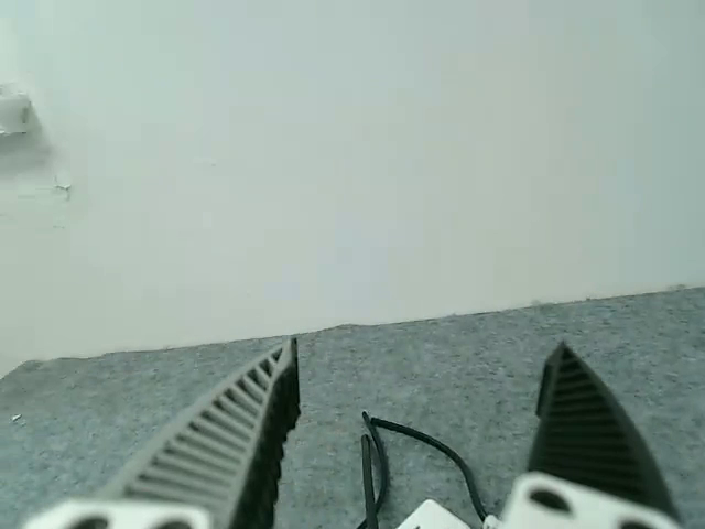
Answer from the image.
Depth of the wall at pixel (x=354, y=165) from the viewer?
It's about 17.4 in away.
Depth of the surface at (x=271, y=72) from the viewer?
It's about 16.5 in away.
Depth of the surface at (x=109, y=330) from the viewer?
It's about 21.5 in away.
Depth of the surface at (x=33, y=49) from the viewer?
It's about 17.1 in away.
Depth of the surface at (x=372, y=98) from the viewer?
It's about 16.4 in away.
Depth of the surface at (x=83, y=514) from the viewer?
It's about 2.8 in away.
